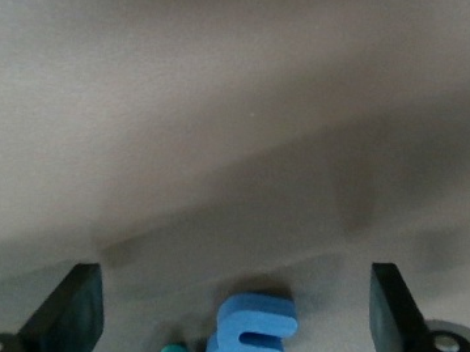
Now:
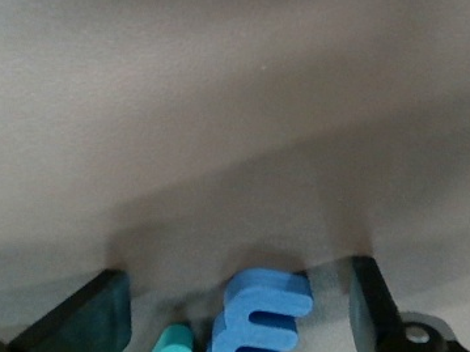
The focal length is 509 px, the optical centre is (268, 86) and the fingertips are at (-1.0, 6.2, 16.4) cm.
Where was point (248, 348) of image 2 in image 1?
out of view
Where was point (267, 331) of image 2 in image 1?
[256, 351]
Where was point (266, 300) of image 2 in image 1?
[255, 322]
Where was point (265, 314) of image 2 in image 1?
[254, 335]
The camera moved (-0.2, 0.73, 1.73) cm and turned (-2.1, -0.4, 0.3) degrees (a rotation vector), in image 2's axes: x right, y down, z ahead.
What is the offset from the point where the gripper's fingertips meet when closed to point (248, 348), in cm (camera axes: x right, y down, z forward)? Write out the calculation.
In image 1: out of view, so can't triangulate
Estimated depth ≈ 15.2 cm
Right of the camera = (x - centre x) * depth / focal length = (248 - 268) * 15.2 / 509 = -0.6 cm
Down from the camera = (y - centre y) * depth / focal length = (348 - 86) * 15.2 / 509 = 7.8 cm
From the fingertips = (right, down, depth) - fingertips = (-0.6, 7.8, 15.2) - (-1.0, 6.2, 16.4) = (0.4, 1.6, -1.2) cm
Between the fingers? maybe
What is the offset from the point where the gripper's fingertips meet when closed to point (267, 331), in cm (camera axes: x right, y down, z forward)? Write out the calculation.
In image 1: (256, 351)
Lens distortion: small
Without the rotation = (256, 351) rotated by (2.1, 0.4, -0.3) degrees = (261, 328)
Shift in x = 261 - 267 = -6 px, too small to triangulate
Estimated depth ≈ 14.5 cm
Right of the camera = (x - centre x) * depth / focal length = (267 - 268) * 14.5 / 509 = 0.0 cm
Down from the camera = (y - centre y) * depth / focal length = (331 - 86) * 14.5 / 509 = 7.0 cm
From the fingertips = (right, down, depth) - fingertips = (0.0, 7.0, 14.5) - (-1.0, 6.2, 16.4) = (1.0, 0.8, -1.9) cm
Between the fingers? yes
